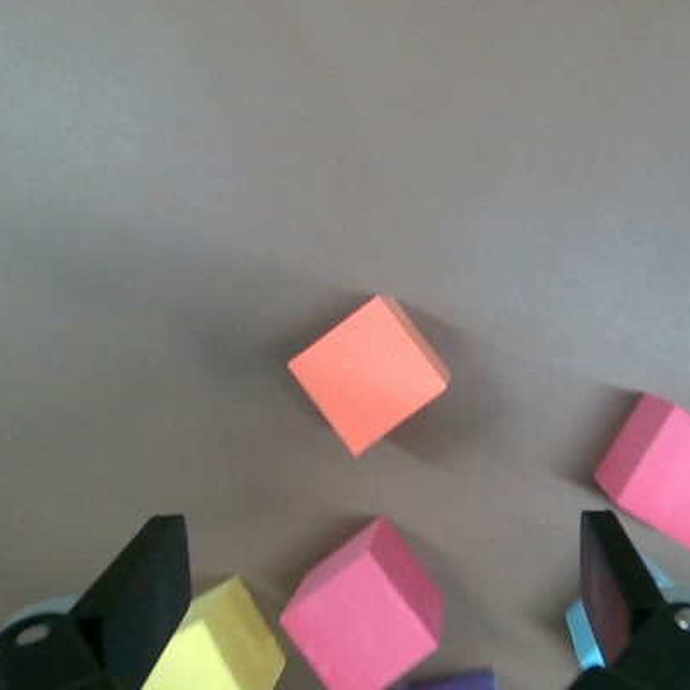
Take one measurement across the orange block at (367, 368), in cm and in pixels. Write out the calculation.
Real size ≈ 5.7 cm
Opposite edges: (336, 327), (405, 418)
Size in the image = √((405 - 336)² + (418 - 327)²) = 114 px
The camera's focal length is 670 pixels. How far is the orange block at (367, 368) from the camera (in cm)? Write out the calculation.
Depth = focal length × real size / size in the image = 670 × 5.7 / 114 = 33.5 cm
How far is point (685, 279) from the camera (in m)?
0.394
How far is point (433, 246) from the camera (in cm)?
40.4
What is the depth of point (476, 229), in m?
0.403
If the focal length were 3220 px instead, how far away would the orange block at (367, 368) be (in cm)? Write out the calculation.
Depth = focal length × real size / size in the image = 3220 × 5.7 / 114 = 161.0 cm
